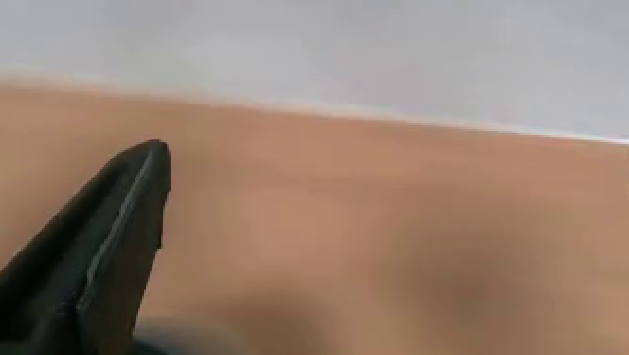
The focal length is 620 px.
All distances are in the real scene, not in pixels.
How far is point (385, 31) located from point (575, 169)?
0.239 m

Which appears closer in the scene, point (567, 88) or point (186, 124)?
point (567, 88)

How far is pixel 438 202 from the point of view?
0.631 m

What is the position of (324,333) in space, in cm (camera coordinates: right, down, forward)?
(1.0, 13.6, 54.3)

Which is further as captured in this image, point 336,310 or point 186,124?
point 186,124

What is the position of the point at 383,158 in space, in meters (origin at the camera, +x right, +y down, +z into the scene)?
(0.079, -0.021, 0.693)

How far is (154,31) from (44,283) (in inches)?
27.41

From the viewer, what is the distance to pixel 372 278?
0.576m

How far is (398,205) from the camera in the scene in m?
0.638

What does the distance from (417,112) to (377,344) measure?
26.9 cm

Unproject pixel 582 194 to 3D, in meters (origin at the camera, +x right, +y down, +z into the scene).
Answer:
(0.266, 0.017, 0.595)

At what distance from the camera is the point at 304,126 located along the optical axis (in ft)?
2.451

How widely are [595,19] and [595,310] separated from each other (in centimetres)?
25.5

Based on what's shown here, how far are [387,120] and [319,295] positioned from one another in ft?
0.754

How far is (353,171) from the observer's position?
689 mm

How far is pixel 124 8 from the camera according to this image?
735 millimetres

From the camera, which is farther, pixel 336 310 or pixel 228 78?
pixel 228 78

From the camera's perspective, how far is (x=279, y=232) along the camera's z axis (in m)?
0.646

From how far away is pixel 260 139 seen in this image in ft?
2.475

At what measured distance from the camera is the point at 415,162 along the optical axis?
0.677 metres

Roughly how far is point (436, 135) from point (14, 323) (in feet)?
2.070
